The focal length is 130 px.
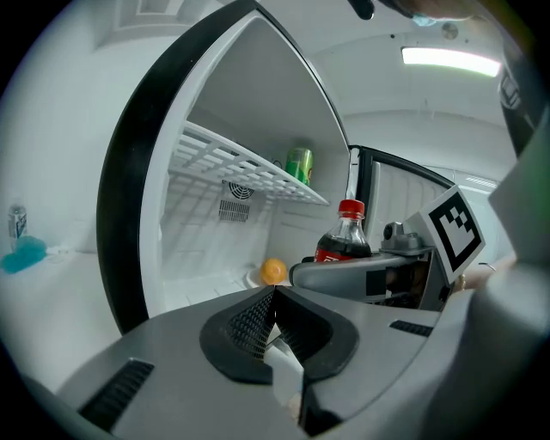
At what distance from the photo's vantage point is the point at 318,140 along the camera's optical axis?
0.29 m

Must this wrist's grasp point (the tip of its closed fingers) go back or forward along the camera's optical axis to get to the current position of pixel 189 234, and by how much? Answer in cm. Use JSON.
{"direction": "forward", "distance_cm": 13.2}

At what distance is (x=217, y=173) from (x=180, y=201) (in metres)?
0.10

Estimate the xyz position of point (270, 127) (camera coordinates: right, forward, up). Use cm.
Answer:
(-1.0, 26.4, 21.9)

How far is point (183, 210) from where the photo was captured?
0.738 ft

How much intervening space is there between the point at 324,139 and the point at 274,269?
1.128ft

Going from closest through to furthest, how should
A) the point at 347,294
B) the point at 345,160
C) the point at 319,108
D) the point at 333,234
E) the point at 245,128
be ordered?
the point at 347,294 → the point at 333,234 → the point at 319,108 → the point at 245,128 → the point at 345,160

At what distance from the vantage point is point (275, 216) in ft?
1.43

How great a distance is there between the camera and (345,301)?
0.07m

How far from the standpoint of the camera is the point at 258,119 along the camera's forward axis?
24.0cm

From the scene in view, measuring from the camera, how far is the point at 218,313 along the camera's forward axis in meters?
0.06

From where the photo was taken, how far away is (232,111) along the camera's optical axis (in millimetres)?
214

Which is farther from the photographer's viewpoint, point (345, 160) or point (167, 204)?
point (345, 160)

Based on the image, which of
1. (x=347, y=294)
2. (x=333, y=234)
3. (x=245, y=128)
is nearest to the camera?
(x=347, y=294)

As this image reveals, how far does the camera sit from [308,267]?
10.0 centimetres

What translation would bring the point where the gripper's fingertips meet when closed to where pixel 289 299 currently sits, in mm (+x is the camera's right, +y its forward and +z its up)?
(3, -25, -3)

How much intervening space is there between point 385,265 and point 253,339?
10.7 cm

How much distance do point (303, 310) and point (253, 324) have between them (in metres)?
0.04

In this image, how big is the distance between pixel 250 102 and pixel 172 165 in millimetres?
184

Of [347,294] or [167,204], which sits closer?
[347,294]

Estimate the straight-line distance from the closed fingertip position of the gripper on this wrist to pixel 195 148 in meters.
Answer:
0.16

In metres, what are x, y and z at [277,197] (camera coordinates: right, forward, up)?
(0.008, 0.391, 0.074)

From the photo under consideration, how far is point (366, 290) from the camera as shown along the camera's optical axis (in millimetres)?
76

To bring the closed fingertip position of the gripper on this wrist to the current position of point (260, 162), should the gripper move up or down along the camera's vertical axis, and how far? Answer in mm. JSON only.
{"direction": "up", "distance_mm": 120}

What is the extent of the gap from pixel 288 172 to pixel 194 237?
0.847ft

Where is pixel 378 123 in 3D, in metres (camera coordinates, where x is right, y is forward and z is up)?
(1.899, 1.649, 1.794)

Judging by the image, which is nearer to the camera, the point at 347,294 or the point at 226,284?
the point at 347,294
